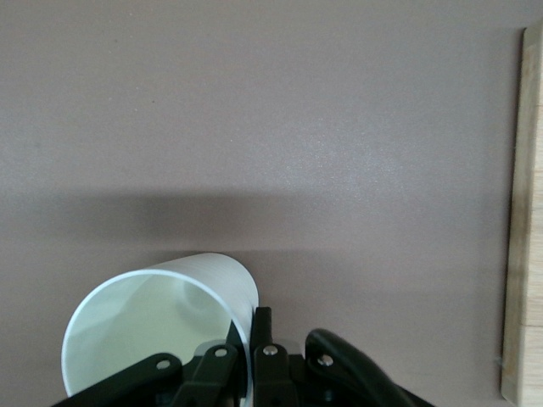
What is the true 3D distance from point x=128, y=162 to point x=211, y=260? Report lengths in millimetres.
roughly 81 mm
What is the true 3D distance from point x=306, y=368 to point x=151, y=327? Report lengths in millimetres.
roughly 108 mm
What is the true 3D distance from point x=169, y=48 to point x=39, y=214? Report lengths in millimetres.
roughly 129 mm
